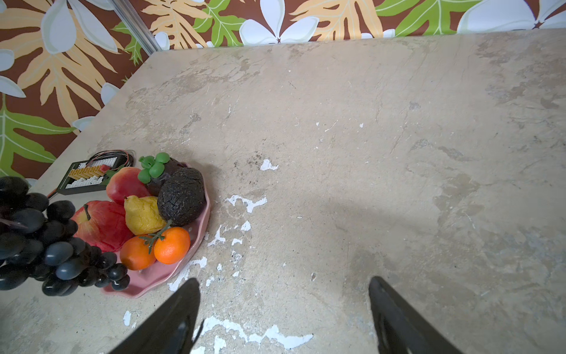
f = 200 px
The pink bowl at pixel column 197, row 239 appears at a camera distance of 10.5 inches.
From the viewpoint of this photo, the table at pixel column 367, row 137 is 12.1 inches away.
Between the spot at pixel column 213, row 328 and the spot at pixel column 358, row 102, the one that comes first in depth is the spot at pixel column 213, row 328.
From the camera's viewpoint, the farther of the spot at pixel column 417, row 278 and the spot at pixel column 134, row 183 is the spot at pixel column 134, row 183.
The spot at pixel column 142, row 98 has a depth from the camera of 21.0 inches.
Taking depth into account, the pink bowl at pixel column 197, row 239 and the table at pixel column 367, row 137 are 11.2 inches apart.
In this image, the depth of the spot at pixel column 466, row 265 is roughly 8.1 inches.
